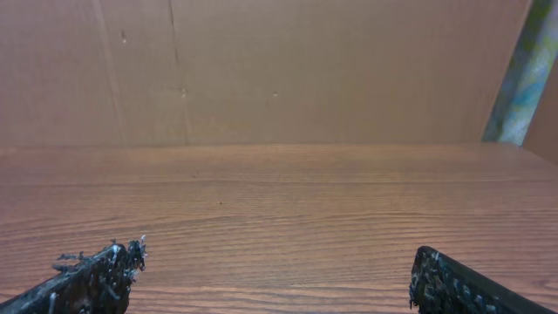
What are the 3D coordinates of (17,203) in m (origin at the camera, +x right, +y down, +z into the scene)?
(-0.405, 0.075, 0.438)

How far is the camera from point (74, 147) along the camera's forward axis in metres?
0.627

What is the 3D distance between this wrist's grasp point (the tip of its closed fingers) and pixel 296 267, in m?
0.249

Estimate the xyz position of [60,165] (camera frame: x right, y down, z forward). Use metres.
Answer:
(-0.427, 0.019, 0.553)

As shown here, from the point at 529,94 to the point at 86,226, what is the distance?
0.858 metres

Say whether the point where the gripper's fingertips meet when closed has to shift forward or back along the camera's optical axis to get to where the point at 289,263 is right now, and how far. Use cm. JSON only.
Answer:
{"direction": "forward", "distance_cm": 23.3}

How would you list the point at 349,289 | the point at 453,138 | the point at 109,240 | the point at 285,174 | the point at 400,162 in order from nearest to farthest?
the point at 349,289 < the point at 109,240 < the point at 285,174 < the point at 400,162 < the point at 453,138

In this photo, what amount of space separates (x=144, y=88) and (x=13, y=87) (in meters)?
0.269

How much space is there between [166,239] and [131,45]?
1.312 ft

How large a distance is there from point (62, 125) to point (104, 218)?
0.346 meters

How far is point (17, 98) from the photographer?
0.590 metres

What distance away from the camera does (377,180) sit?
1.622 feet

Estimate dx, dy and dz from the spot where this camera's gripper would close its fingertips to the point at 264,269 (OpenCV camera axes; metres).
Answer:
(-0.014, 0.095, 0.226)

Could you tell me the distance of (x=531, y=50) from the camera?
1.846 feet

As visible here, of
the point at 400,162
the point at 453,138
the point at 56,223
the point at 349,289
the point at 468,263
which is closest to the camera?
the point at 349,289

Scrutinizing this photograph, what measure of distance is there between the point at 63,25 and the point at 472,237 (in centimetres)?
77.1

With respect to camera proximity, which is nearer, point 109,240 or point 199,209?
point 109,240

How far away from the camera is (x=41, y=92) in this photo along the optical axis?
1.922 ft

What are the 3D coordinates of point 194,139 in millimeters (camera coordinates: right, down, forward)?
(-185, -35, 638)

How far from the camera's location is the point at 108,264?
0.079 m

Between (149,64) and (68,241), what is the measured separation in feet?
1.176

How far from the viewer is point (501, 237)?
0.367m

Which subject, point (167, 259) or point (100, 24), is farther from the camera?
point (100, 24)

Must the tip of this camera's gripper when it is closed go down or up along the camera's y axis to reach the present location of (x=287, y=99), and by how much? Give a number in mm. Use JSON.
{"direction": "up", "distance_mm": 153}

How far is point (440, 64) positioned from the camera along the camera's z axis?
1.882ft

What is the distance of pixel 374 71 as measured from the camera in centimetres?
58.0

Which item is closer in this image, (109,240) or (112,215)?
(109,240)
